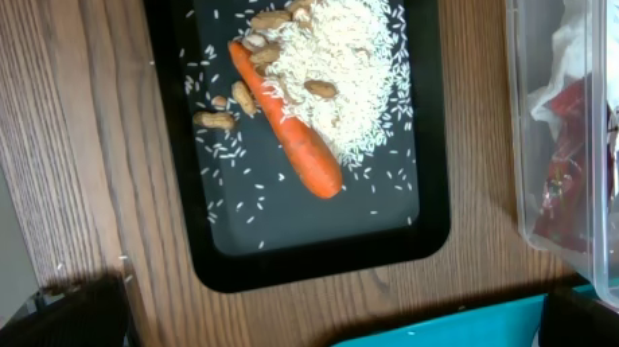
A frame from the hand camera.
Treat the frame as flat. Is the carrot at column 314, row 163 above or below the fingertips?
Above.
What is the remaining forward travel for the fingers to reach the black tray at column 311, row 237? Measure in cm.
21.0cm.
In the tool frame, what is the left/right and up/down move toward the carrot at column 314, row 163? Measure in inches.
Left: 0.6in, then down: 2.9in.
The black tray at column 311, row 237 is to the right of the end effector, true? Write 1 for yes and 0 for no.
0
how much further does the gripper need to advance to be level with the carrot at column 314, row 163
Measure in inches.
8.1in.
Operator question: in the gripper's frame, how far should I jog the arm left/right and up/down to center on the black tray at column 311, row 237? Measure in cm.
Left: 1.9cm, then down: 14.3cm.
